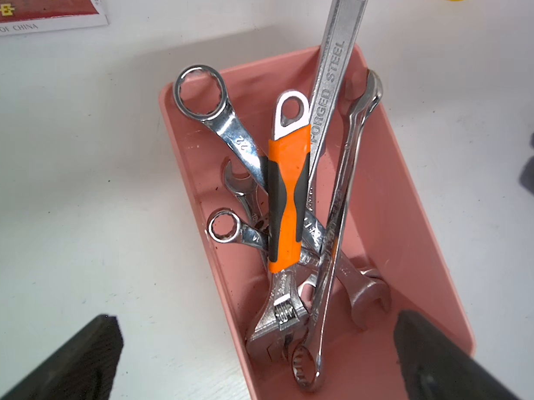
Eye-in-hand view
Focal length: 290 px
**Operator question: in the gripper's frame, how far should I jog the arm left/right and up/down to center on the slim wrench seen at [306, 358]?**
4 centimetres right and 14 centimetres down

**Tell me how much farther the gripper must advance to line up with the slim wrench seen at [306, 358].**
8 centimetres

